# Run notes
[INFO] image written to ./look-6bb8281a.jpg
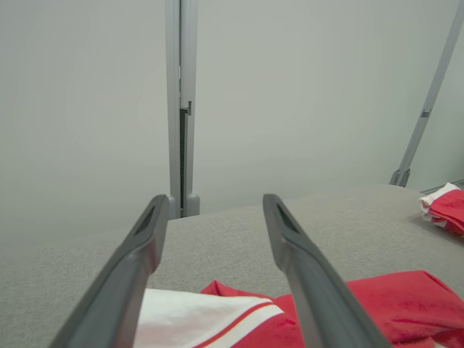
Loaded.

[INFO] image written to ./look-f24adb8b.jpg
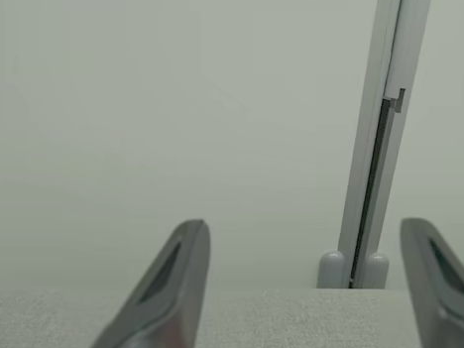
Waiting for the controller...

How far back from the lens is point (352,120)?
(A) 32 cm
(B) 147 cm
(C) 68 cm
C
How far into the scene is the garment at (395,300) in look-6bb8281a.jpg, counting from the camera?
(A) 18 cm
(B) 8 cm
A
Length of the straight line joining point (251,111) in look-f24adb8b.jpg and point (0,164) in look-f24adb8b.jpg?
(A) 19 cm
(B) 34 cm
B
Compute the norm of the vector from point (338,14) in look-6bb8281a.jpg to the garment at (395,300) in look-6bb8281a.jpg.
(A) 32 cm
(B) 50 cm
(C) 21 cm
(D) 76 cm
D
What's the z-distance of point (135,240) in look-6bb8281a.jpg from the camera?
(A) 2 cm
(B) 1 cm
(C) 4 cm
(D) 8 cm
D
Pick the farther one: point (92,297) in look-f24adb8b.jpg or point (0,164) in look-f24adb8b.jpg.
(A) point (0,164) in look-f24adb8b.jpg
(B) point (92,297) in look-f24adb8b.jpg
A
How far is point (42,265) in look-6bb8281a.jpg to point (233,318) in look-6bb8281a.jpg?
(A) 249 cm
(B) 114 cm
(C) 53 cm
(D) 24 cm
D
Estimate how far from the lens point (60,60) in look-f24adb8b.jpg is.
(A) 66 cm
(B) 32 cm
A
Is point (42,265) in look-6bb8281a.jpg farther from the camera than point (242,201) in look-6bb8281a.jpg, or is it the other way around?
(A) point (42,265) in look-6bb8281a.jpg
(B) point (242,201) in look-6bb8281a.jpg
B
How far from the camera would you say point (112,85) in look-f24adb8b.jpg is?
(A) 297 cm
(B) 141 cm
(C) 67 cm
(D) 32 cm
C
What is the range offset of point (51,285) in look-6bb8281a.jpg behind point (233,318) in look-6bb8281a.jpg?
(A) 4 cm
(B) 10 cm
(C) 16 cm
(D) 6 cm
D
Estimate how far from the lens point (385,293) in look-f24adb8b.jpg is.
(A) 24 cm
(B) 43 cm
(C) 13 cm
B
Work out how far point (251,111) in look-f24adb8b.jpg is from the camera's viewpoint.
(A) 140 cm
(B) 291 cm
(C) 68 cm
C
